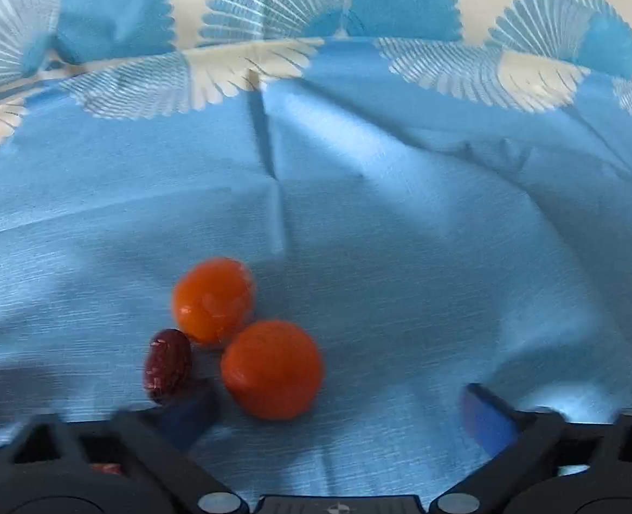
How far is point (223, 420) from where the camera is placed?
14.2cm

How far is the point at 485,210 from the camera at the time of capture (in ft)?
0.65

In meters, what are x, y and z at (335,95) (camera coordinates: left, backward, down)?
(-0.014, -0.306, -0.128)

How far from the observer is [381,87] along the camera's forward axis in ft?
1.06

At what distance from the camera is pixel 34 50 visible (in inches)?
12.04

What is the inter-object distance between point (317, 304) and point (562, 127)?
0.938ft

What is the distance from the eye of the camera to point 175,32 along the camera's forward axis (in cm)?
33.9

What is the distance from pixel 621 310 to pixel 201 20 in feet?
1.35

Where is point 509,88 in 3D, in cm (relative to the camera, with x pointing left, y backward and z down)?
(-18.7, -34.6, -17.1)

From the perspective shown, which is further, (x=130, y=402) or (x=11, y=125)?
(x=11, y=125)

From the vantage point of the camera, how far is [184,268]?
0.628 ft

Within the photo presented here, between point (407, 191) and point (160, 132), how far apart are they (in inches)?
7.33

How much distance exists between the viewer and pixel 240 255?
19.7 cm

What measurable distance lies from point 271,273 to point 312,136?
118 mm

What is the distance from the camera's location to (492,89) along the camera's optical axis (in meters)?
0.34

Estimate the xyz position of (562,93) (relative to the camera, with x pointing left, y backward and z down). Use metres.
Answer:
(-0.259, -0.353, -0.182)

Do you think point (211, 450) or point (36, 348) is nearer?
point (211, 450)

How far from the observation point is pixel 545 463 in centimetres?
6.5

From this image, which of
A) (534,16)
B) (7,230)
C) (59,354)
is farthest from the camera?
(534,16)

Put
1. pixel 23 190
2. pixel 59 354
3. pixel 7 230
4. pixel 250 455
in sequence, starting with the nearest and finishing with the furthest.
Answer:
pixel 250 455 < pixel 59 354 < pixel 7 230 < pixel 23 190

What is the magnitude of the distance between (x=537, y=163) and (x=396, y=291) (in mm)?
162

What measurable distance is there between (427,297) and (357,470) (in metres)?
0.09
